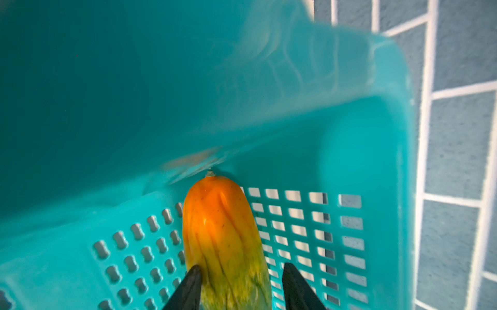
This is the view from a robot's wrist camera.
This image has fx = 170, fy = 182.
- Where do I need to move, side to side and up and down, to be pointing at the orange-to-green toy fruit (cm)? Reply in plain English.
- The in-plane displacement between the gripper axis and the orange-to-green toy fruit amounts to 0.9 centimeters left and 1.5 centimeters up.
